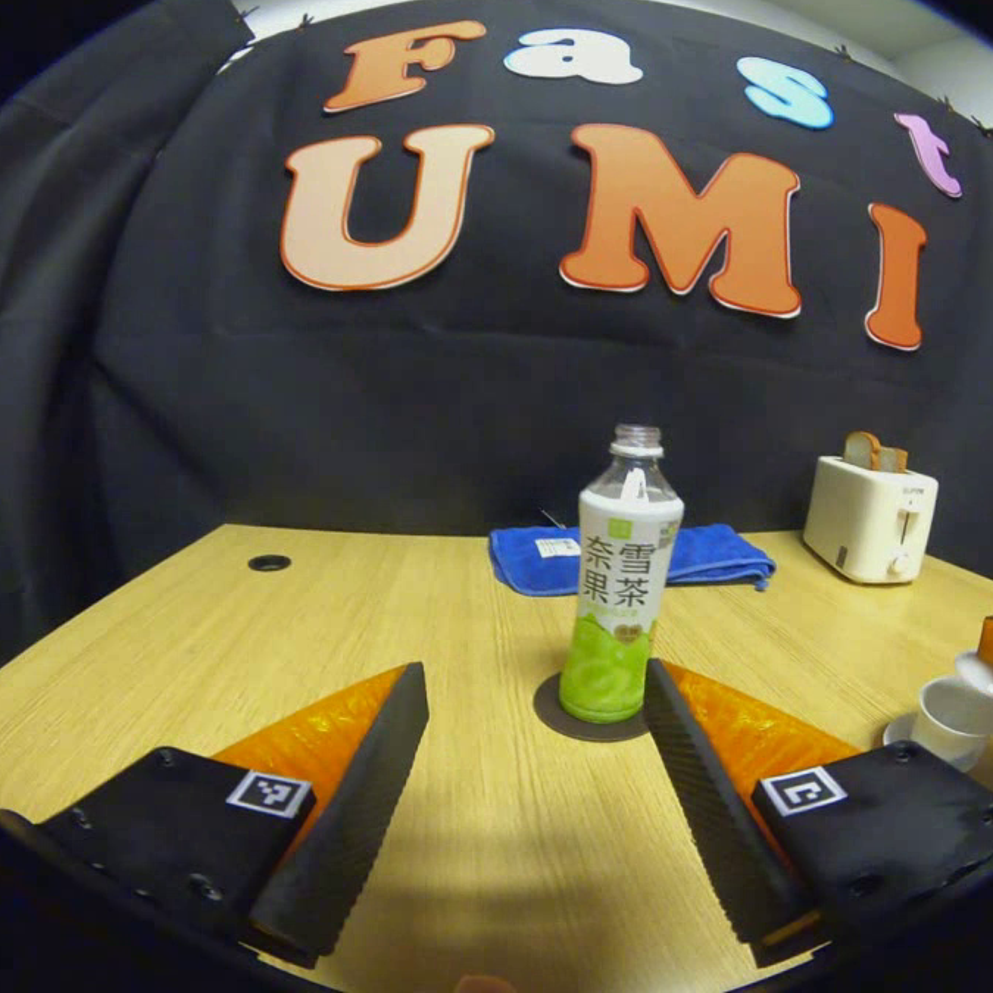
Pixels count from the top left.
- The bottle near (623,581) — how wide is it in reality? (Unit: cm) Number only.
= 5.4
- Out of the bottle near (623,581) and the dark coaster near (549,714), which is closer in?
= bottle
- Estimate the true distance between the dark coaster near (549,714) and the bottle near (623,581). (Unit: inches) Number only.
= 6.0
